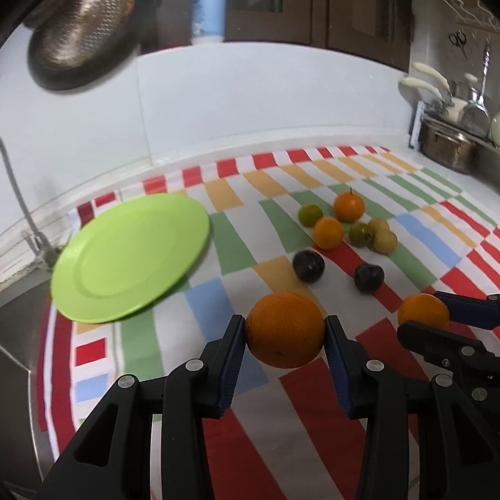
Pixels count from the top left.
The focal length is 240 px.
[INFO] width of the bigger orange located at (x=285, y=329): 0.039 m
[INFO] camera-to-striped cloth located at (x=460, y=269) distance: 0.233 m
